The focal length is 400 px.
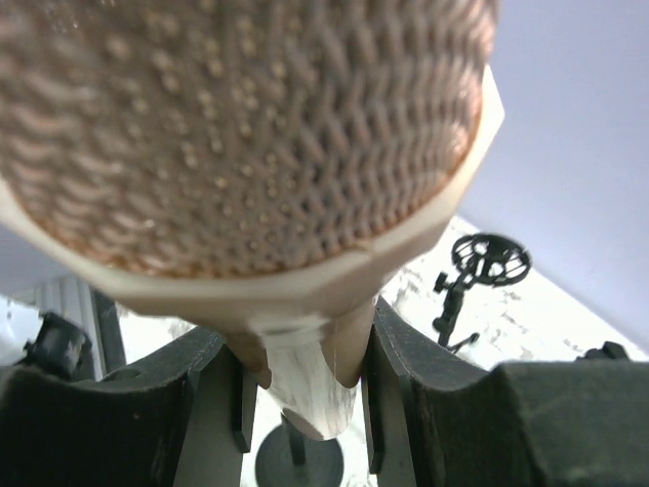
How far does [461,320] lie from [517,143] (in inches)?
12.94

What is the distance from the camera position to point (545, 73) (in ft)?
2.03

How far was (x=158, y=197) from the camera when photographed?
51mm

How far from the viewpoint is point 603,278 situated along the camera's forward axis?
64.4cm

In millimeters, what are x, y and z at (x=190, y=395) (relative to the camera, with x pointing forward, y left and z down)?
(68, 23, 26)

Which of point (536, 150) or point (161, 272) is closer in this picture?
point (161, 272)

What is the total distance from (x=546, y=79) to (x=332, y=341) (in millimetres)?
693

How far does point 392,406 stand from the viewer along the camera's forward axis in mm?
75

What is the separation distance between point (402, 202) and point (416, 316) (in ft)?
2.11

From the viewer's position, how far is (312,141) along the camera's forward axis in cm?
5.1

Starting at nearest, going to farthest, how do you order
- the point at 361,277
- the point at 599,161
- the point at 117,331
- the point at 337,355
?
the point at 361,277 < the point at 337,355 < the point at 599,161 < the point at 117,331

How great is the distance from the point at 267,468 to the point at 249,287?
51.4 centimetres

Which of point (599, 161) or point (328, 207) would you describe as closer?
point (328, 207)

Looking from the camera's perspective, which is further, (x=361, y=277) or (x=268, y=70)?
(x=361, y=277)

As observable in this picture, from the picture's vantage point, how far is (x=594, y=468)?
2.9 cm

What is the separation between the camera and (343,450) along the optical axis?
51.1cm

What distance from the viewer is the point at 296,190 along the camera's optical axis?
54mm

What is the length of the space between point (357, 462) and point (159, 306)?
0.52 metres

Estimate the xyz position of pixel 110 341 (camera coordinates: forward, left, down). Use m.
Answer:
(0.653, 0.349, 0.160)

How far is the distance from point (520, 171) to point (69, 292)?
33.59 inches

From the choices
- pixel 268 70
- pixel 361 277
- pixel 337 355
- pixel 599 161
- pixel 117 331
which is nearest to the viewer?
pixel 268 70

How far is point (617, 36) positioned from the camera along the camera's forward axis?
518 mm

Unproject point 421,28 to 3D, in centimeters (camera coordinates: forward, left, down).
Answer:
(4.8, -1.2, -2.6)
